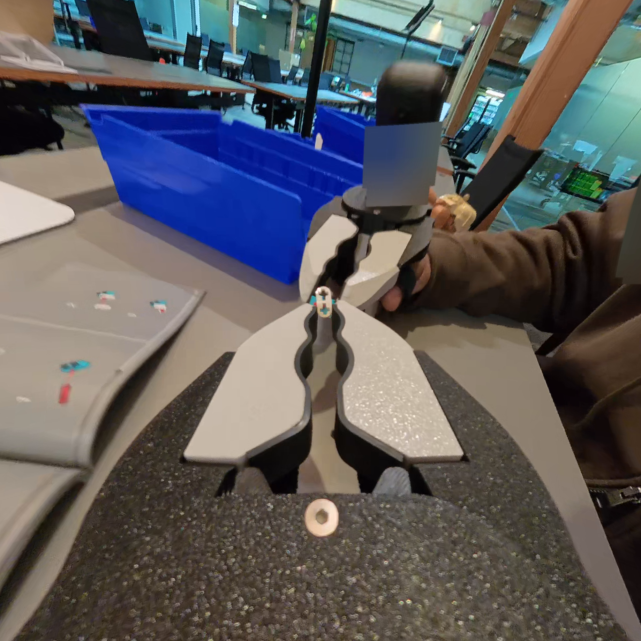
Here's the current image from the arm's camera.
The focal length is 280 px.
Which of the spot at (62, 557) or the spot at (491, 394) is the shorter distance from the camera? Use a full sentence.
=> Of the spot at (62, 557) and the spot at (491, 394), the one in front from the camera's view is the spot at (62, 557).
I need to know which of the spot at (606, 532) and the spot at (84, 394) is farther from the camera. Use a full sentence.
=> Of the pair the spot at (606, 532) and the spot at (84, 394), the one farther out is the spot at (606, 532).
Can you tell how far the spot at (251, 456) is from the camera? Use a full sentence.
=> The spot at (251, 456) lies at roughly 6.3 cm from the camera.
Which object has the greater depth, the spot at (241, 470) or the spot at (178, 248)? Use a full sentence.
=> Of the pair the spot at (241, 470) and the spot at (178, 248), the one farther out is the spot at (178, 248).
